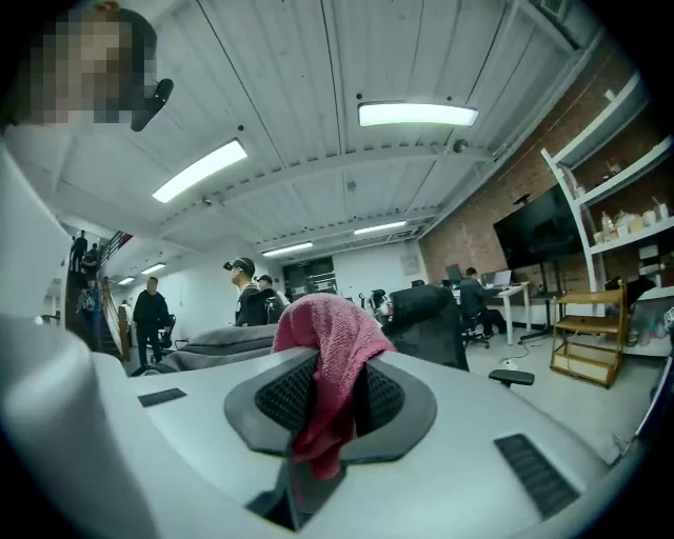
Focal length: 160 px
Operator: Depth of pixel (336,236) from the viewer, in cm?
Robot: 438.0cm
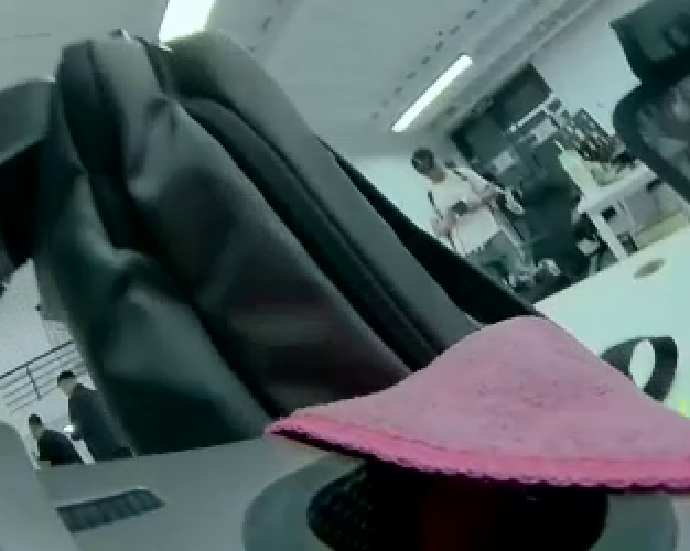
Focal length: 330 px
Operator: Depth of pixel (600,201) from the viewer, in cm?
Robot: 123.2cm
